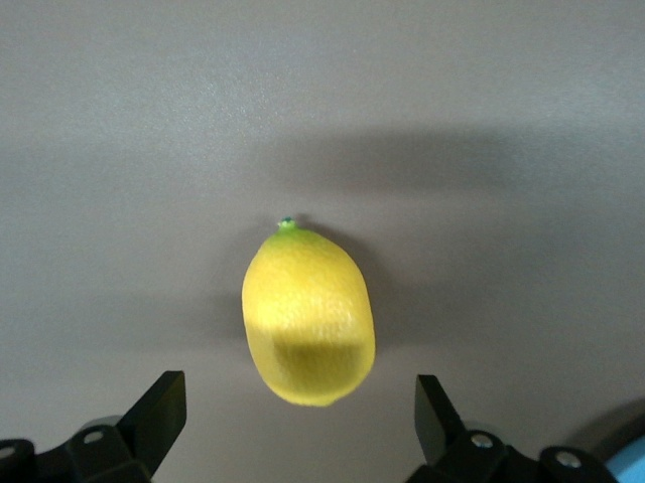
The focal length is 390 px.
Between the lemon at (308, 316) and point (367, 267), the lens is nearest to the lemon at (308, 316).
